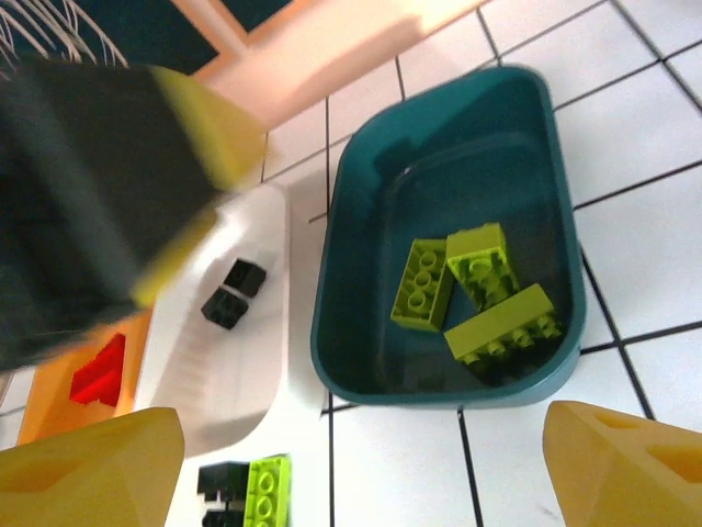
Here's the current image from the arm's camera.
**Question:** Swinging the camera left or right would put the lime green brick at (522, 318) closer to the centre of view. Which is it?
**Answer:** right

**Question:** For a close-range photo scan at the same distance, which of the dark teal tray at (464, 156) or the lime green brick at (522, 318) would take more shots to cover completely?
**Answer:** the dark teal tray

